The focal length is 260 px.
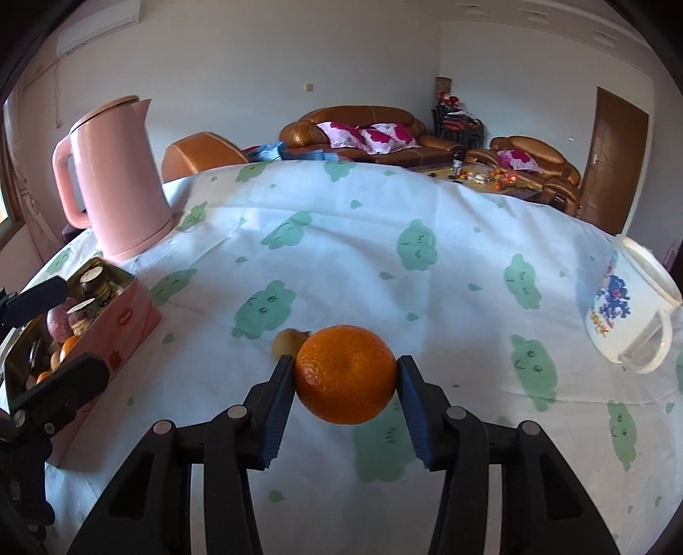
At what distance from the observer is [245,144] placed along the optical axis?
210.2 cm

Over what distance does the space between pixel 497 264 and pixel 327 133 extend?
2.349 metres

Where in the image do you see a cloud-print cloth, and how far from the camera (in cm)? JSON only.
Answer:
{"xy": [384, 213], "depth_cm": 28.5}

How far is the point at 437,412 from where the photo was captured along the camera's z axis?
77mm

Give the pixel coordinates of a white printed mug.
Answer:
(628, 308)

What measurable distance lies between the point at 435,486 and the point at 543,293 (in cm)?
22.2

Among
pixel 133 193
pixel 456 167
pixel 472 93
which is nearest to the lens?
pixel 133 193

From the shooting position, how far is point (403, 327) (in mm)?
189

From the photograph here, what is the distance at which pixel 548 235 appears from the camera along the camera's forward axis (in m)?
0.227

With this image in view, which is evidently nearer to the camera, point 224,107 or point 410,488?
point 410,488

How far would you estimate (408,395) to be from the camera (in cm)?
9.4

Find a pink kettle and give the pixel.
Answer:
[119, 179]

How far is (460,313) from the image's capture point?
0.199 metres

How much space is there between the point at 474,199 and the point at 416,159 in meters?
2.446

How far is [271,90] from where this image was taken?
1920mm

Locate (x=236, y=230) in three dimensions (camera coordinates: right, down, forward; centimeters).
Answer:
(-13.8, -8.1, 30.7)

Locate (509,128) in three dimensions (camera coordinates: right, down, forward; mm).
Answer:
(2396, -2420, 2689)

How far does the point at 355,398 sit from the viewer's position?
97 millimetres

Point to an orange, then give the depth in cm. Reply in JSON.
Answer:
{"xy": [345, 363], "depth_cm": 10.3}

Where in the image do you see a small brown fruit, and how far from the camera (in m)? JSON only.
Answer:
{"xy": [287, 341], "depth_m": 0.154}

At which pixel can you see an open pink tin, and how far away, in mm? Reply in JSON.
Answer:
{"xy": [127, 316], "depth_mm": 158}

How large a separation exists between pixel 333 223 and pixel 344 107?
9.256 feet

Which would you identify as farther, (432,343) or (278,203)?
(278,203)
